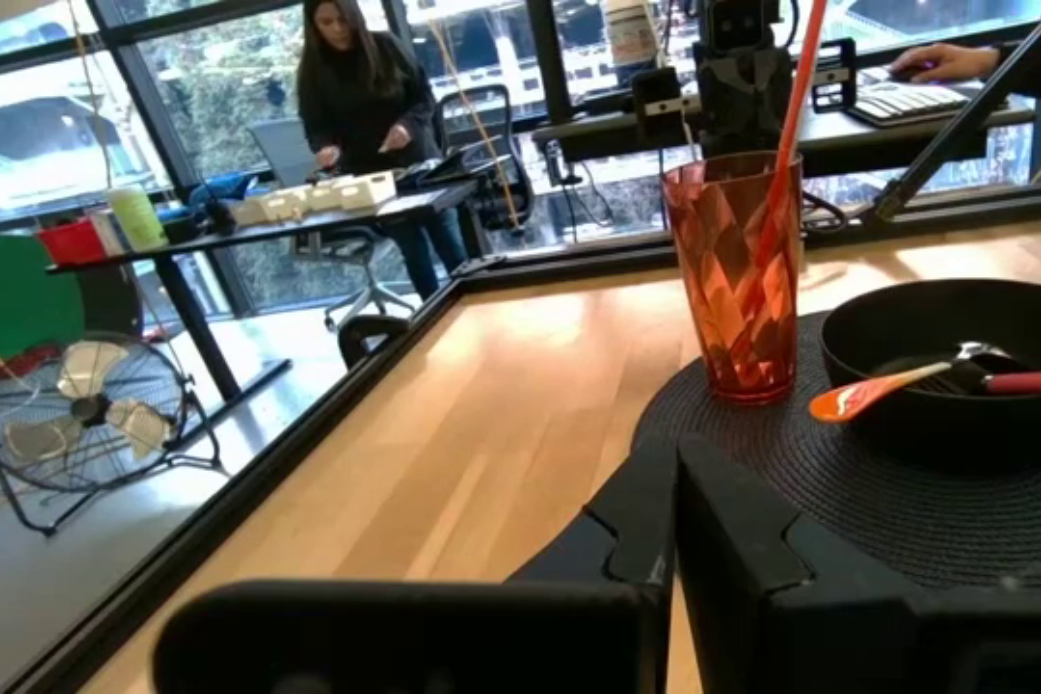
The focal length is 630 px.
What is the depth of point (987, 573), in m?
0.282
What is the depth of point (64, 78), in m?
3.425
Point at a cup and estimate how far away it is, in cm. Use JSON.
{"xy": [739, 259], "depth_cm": 40.6}
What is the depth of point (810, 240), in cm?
77.3
